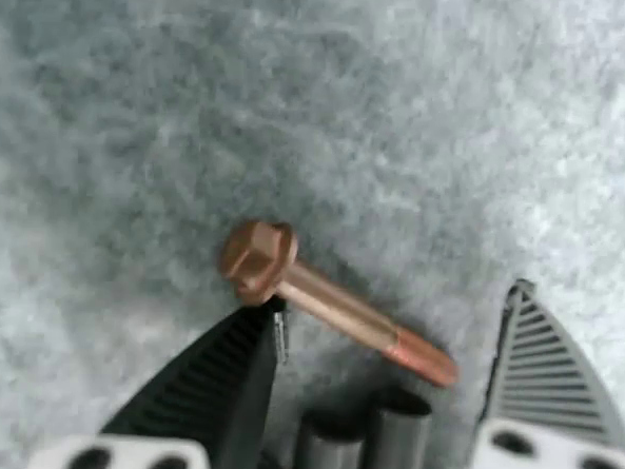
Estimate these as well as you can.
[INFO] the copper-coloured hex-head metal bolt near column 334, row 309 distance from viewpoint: 12 centimeters
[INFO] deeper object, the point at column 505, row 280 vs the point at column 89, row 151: The point at column 505, row 280
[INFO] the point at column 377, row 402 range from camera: 13 centimeters
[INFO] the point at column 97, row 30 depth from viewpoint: 9 centimeters
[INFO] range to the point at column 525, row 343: 10 centimeters
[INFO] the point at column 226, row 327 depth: 11 centimeters
